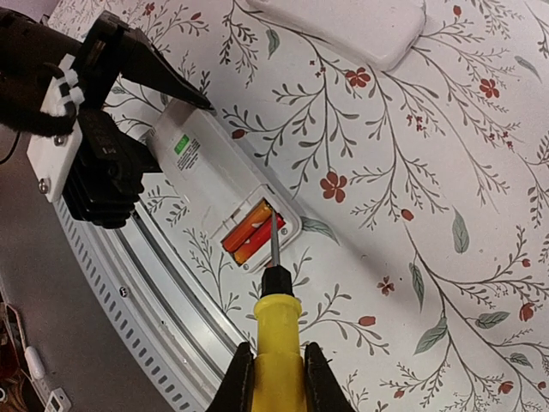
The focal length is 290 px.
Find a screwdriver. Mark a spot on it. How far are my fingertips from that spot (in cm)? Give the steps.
Where the fingertips would meet: pixel (279, 354), depth ≈ 9.3 cm
Screwdriver: pixel (279, 379), depth ≈ 7.2 cm
Ahead = object depth − fingertip depth = 7.2 − 9.3 = -2.1 cm
Right of the fingertips ≈ 0.0 cm
Down from the fingertips ≈ -0.3 cm
Straight-line distance = √(ahead² + right² + down²) = √((-2.1)² + 0.0² + (-0.3)²) = 2.1 cm
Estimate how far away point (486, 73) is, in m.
0.141
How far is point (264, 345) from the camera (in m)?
0.092
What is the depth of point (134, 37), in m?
0.133
